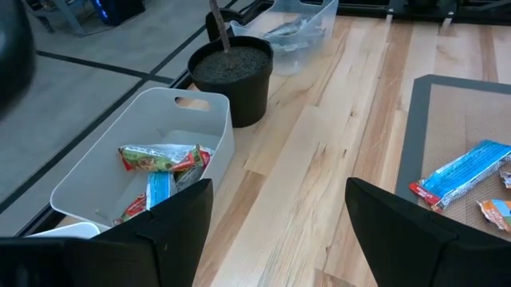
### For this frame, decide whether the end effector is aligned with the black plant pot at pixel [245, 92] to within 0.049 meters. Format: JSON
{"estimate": true}

